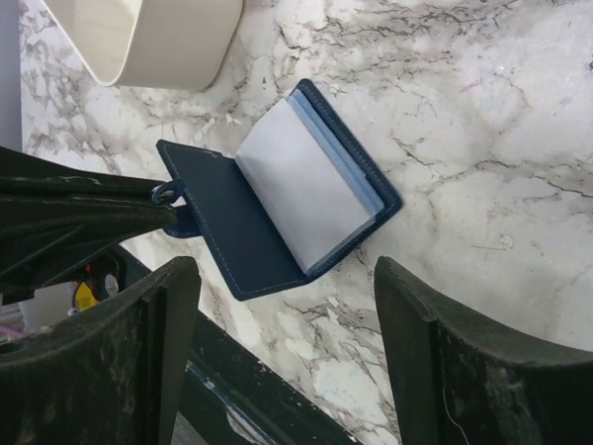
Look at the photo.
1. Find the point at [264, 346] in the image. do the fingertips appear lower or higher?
Higher.
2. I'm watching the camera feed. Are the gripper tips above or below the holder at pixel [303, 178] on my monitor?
Below.
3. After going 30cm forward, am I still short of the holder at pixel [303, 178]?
No.
